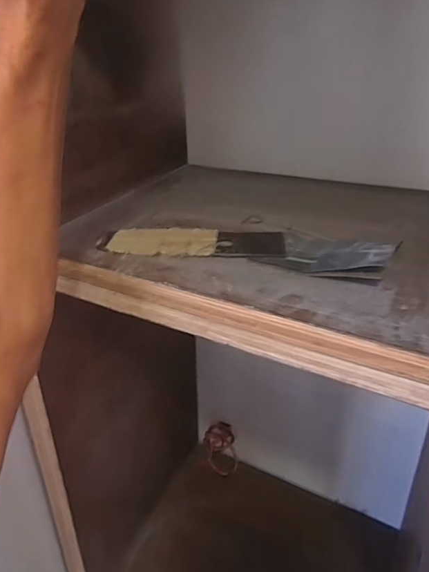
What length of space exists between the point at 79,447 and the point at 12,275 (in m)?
0.359

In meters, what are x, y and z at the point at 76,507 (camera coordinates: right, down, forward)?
(-0.190, 0.299, 0.608)

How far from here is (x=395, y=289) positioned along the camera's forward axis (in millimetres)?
328

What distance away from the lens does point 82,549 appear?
0.645 m

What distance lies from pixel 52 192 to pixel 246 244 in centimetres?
18.1

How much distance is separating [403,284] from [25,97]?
0.957 feet

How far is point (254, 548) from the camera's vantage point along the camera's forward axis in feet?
2.552

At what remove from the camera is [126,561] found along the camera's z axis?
74.2 centimetres

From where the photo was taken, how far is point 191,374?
0.842 m

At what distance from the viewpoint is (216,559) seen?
765mm

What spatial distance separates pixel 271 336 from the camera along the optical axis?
0.312 metres

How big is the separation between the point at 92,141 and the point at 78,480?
44.5cm

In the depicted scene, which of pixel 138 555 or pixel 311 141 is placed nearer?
pixel 311 141

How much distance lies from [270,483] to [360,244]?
636mm

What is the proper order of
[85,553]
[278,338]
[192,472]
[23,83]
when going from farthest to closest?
1. [192,472]
2. [85,553]
3. [278,338]
4. [23,83]

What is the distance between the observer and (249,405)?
0.861 meters

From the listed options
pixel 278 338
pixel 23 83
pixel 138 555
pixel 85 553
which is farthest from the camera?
pixel 138 555

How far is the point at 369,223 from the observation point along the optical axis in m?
0.431

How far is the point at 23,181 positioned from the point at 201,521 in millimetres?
732

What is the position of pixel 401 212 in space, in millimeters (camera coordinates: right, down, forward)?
(196, -79, 454)

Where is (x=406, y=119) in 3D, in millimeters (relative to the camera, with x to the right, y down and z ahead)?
(220, -193, 485)

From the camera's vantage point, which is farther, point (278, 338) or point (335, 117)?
point (335, 117)

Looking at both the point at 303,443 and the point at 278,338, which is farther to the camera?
the point at 303,443
